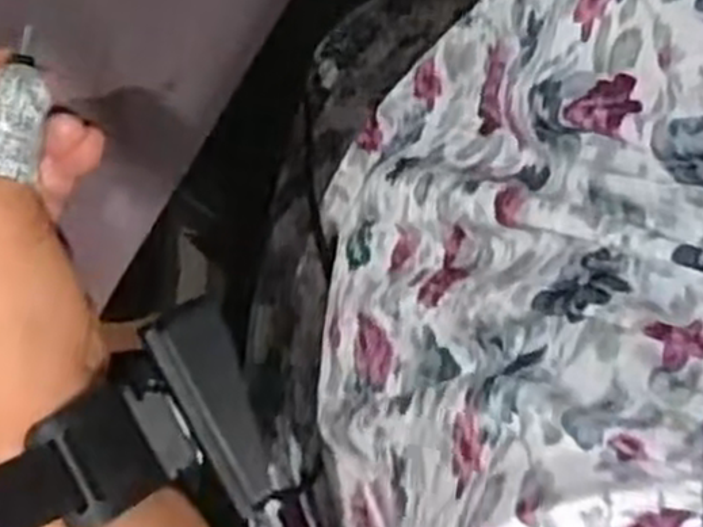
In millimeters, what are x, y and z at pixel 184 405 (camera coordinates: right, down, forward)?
(-56, 46, 335)

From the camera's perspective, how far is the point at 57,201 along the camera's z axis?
14.12 inches

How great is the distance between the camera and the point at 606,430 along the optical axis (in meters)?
0.20

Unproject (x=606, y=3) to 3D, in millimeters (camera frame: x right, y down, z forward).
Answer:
(64, -67, 247)

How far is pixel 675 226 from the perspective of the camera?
224 millimetres

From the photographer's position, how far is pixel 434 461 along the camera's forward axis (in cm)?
26.0

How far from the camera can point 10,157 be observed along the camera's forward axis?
0.31 m

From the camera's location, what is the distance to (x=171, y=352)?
33.2cm

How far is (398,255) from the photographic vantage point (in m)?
0.33

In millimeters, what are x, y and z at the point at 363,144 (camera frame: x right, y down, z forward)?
(4, -49, 391)

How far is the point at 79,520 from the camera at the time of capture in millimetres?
291

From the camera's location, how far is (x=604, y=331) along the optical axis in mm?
217
